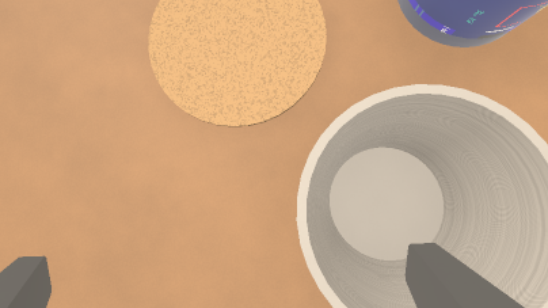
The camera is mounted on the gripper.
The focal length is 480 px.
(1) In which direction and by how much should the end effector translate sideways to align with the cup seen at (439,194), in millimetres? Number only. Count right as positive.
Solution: 96
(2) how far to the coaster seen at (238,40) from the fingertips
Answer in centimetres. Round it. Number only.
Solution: 14
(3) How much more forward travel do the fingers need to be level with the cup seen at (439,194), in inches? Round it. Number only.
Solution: 3
